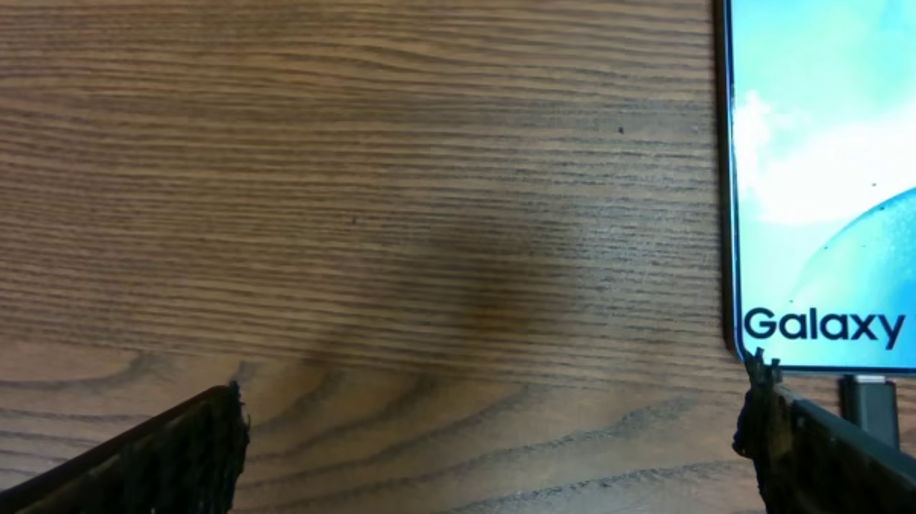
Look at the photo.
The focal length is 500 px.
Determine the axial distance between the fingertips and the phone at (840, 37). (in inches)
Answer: 3.4 in.
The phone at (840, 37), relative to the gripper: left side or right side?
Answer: Right.
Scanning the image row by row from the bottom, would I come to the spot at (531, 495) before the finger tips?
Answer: Yes.
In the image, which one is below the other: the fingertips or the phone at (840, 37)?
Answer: The fingertips.
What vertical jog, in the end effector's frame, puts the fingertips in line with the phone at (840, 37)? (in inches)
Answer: Up: 2.5 in.
